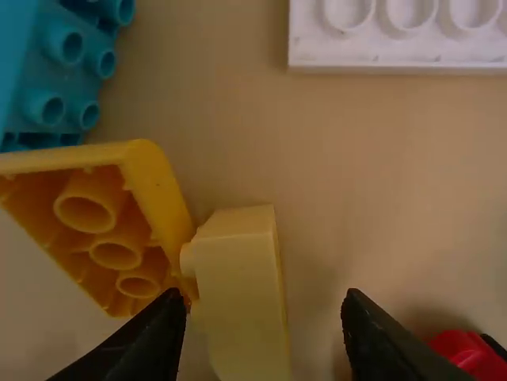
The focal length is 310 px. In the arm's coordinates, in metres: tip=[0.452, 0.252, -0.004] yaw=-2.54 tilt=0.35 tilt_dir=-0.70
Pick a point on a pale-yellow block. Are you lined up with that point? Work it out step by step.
Pale-yellow block: at (242, 302)
Where the gripper would land: (261, 305)
Gap right in the picture ≈ -0.004 m
Gap up in the picture ≈ 0.008 m
Picture right, in the arm's axes = (cos(yaw), sin(yaw)) = (cos(-2.54), sin(-2.54)) = (-0.824, -0.566)
Picture up, in the arm's axes = (-sin(yaw), cos(yaw)) = (0.566, -0.824)
Move = gap right × picture right + gap up × picture up = -0.004 × (-0.824, -0.566) + 0.008 × (0.566, -0.824) = (0.008, -0.004) m
New position = tip + move = (0.452, 0.252) + (0.008, -0.004) = (0.460, 0.248) m
Length of the move = √(0.008² + (-0.004)²) = 0.009 m
Lined up (within 0.02 m)? 0.009 < 0.02, so yes
